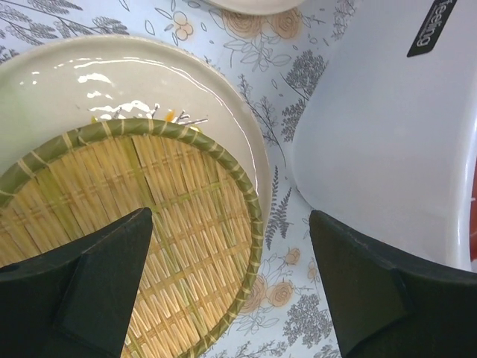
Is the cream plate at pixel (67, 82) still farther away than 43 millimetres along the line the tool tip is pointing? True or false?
true

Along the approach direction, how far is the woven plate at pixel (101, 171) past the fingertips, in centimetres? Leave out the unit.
2.8

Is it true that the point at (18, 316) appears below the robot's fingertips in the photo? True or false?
true

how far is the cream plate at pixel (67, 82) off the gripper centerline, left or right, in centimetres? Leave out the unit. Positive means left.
+9.2

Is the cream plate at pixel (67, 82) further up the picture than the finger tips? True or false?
true

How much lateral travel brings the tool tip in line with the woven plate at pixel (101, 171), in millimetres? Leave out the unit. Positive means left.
+73

